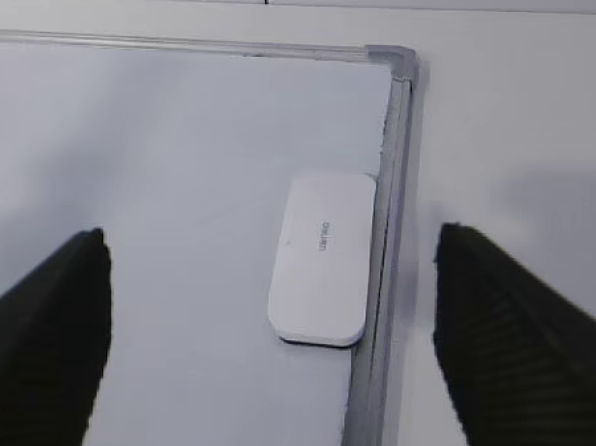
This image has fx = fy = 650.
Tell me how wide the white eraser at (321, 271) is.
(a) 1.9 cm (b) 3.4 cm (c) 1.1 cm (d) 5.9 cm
(d)
